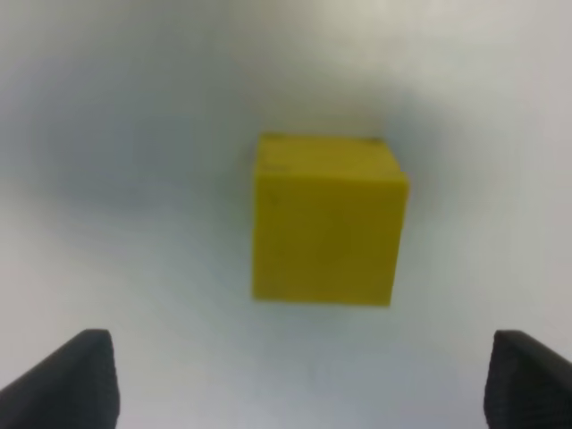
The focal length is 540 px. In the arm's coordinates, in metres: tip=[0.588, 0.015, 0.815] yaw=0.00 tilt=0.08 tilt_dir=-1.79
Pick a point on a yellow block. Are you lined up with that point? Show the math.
Yellow block: at (326, 218)
Where the gripper would land: (304, 288)
Offset right in the image ≈ 0.006 m
Offset up in the image ≈ 0.021 m
Image right, in the arm's axes = (cos(yaw), sin(yaw)) = (cos(0.00), sin(0.00)) = (1.000, 0.000)
Image up, in the arm's axes = (-sin(yaw), cos(yaw)) = (0.000, 1.000)
Move = offset right × image right + offset up × image up = 0.006 × (1.000, 0.000) + 0.021 × (0.000, 1.000) = (0.006, 0.021) m
New position = tip + move = (0.588, 0.015) + (0.006, 0.021) = (0.594, 0.036) m
Length of the move = √(0.006² + 0.021²) = 0.022 m
Lined up (within 0.02 m)? 0.022 ≥ 0.02, so no
